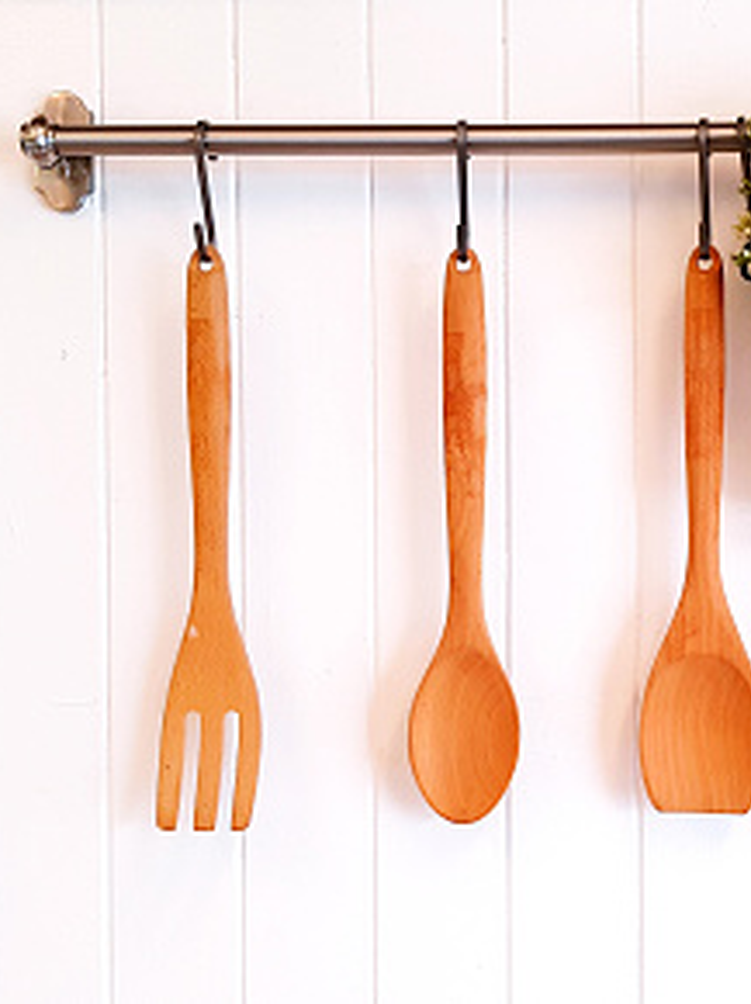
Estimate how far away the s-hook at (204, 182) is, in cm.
101.9
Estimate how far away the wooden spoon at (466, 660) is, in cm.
103.1
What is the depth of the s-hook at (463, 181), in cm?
100.5
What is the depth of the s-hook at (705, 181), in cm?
99.7
